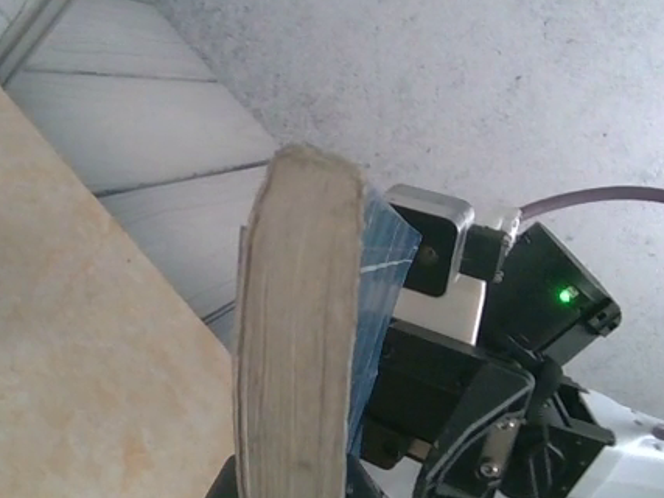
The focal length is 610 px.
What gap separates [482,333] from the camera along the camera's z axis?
317 millimetres

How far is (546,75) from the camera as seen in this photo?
2.188 feet

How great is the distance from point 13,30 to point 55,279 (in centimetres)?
35.0

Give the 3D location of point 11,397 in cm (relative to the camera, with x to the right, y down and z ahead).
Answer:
(-25.7, 11.9, 46.2)

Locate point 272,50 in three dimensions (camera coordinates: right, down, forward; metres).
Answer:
(-0.071, -0.235, 0.733)

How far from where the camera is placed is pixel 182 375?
26.02 inches

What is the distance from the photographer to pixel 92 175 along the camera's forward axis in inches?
30.23

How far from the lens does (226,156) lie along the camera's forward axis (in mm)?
770

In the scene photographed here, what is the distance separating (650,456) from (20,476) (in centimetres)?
42.0

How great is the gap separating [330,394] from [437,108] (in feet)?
2.203

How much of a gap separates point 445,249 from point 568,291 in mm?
84

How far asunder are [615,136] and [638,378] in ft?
0.929

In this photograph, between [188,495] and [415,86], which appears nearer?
[188,495]

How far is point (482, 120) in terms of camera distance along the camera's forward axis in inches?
27.41

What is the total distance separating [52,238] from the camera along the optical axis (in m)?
0.629

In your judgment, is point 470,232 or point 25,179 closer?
point 470,232

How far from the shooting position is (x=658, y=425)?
0.373 metres

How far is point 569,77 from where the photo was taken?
661 mm

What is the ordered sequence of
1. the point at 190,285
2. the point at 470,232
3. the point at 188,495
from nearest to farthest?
the point at 470,232 < the point at 188,495 < the point at 190,285

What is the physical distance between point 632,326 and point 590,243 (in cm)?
10.9

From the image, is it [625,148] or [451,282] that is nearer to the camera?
[451,282]

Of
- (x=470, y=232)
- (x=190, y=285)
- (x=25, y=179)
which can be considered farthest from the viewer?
(x=190, y=285)

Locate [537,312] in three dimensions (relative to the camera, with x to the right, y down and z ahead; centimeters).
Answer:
(10.2, 3.2, 31.2)
